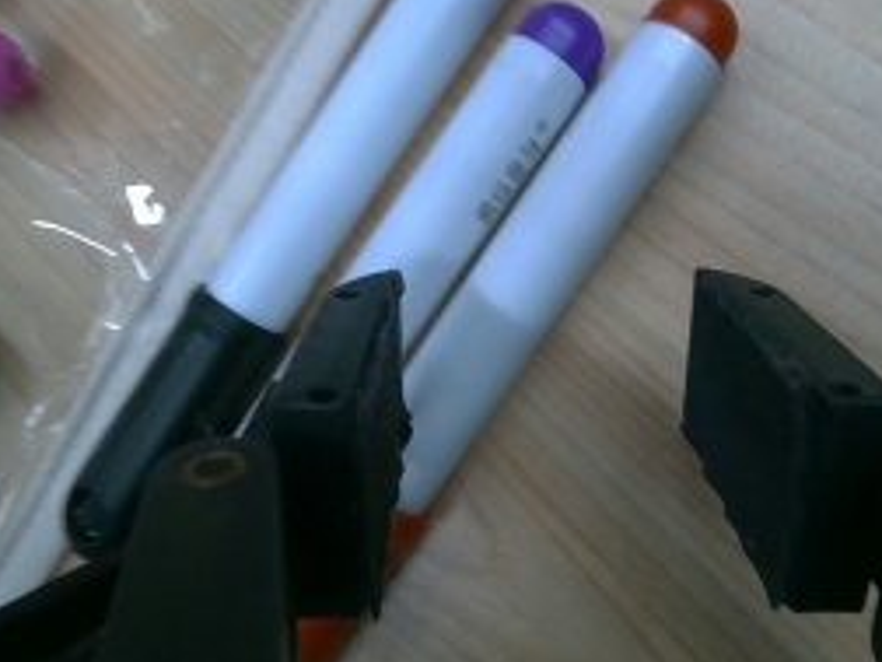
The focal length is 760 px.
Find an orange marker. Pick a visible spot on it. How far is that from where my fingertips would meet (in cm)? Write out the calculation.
Where the fingertips would meet: at (541, 321), depth ~ 11.2 cm
Orange marker: at (561, 232), depth ~ 11.2 cm
Forward = object depth - fingertip depth = 11.2 - 11.2 = 0.0 cm
Right of the fingertips ~ 0.3 cm
Down from the fingertips ~ -1.3 cm
Straight-line distance = sqrt(forward**2 + right**2 + down**2) = sqrt(0.0**2 + 0.3**2 + (-1.3)**2) = 1.3 cm
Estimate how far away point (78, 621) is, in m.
0.061
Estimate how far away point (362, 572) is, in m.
0.072
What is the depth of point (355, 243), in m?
0.123
